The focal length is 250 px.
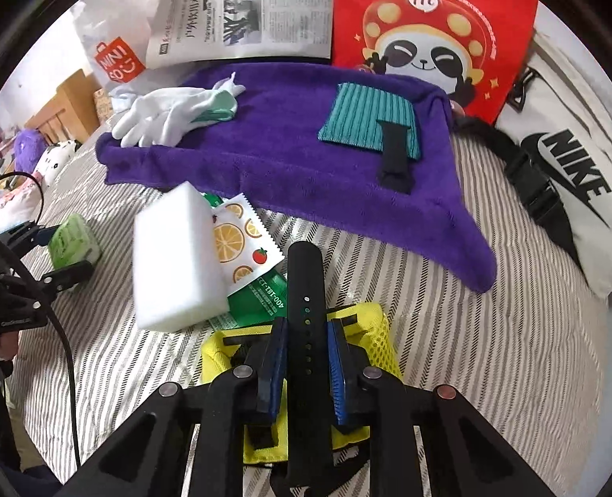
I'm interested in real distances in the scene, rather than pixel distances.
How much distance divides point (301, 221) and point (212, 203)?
7.0cm

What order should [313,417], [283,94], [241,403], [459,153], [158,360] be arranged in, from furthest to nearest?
[283,94] > [459,153] > [158,360] > [313,417] > [241,403]

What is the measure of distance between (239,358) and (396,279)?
103 millimetres

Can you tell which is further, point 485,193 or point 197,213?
point 485,193

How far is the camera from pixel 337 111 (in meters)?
0.204

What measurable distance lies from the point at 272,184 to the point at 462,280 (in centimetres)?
14.3

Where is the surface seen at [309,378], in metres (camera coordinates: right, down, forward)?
(0.001, 0.059, 0.099)

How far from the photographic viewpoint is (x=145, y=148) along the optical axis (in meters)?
0.167

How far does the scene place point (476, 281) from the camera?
134 mm

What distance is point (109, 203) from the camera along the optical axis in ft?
0.632

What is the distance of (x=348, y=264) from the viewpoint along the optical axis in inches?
5.95

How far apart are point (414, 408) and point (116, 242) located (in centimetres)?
23.5

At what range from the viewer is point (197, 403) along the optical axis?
0.062 metres

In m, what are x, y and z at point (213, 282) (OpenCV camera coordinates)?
(-0.048, 0.017, 0.120)

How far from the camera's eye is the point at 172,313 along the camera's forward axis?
100 millimetres

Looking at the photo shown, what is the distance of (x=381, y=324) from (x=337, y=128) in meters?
0.167

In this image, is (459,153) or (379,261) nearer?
(379,261)

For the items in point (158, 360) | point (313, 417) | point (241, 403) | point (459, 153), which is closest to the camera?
point (241, 403)

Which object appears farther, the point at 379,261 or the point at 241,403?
the point at 379,261

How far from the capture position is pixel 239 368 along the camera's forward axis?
0.247 feet

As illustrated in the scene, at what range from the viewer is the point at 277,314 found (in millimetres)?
135

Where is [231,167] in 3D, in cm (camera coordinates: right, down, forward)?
(-5.0, -5.5, 15.3)

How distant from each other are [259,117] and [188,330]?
21.6 centimetres
